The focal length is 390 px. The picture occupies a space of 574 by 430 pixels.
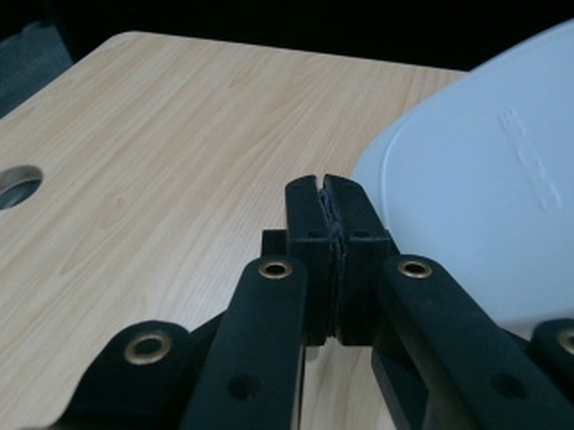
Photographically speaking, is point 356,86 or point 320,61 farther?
point 320,61

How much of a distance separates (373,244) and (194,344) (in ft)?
0.136

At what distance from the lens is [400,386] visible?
0.071 m

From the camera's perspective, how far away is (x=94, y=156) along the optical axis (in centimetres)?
32.0

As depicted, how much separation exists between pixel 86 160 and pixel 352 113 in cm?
22.2

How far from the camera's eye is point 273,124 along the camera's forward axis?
327mm

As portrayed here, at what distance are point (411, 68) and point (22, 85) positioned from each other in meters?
1.827

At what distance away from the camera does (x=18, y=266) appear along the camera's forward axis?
0.255 metres

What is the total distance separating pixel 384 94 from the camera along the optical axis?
34.2 centimetres

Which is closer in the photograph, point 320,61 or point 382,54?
point 320,61

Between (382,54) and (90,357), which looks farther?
(382,54)

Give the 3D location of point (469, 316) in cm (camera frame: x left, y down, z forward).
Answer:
(-2.9, 1.6, 6.1)

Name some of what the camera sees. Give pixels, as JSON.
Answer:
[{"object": "lid", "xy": [531, 180]}]

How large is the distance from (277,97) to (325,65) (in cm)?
6.8

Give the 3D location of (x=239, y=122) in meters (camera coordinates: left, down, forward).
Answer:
(0.040, -0.079, 0.332)

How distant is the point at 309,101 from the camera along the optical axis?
34.3cm

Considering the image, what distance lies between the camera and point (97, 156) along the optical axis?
32.0cm

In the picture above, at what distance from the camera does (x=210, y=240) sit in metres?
0.255
